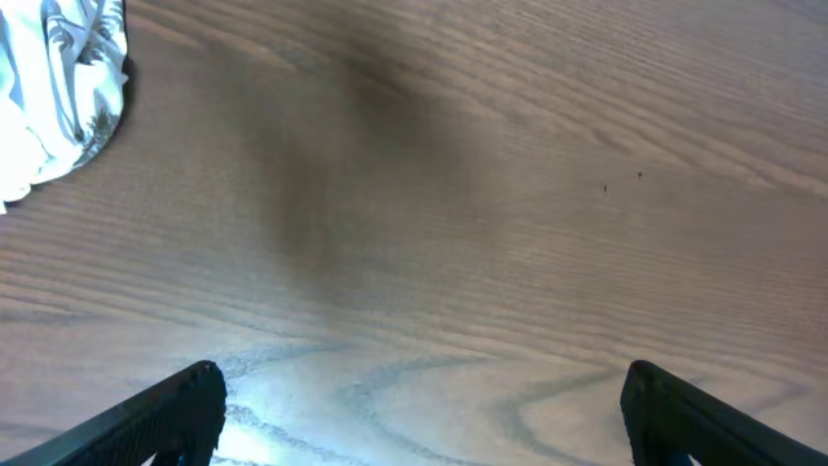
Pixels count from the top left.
Check the distance from my fingertips to the thin fabric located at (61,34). [cm] Leave out the unit.
Answer: 25.9
